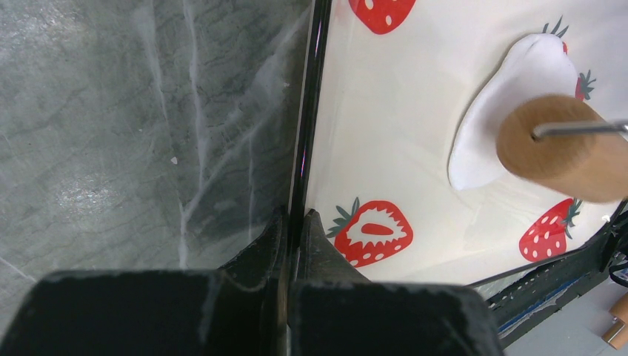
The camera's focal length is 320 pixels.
Q: Does the right side of the frame lie nearer to the wooden roller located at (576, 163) than the left side does?
A. no B. yes
A: B
Q: Would a rule saying the gripper must be to the left of the wooden roller, in the camera's view, be satisfied?
A. no B. yes
A: B
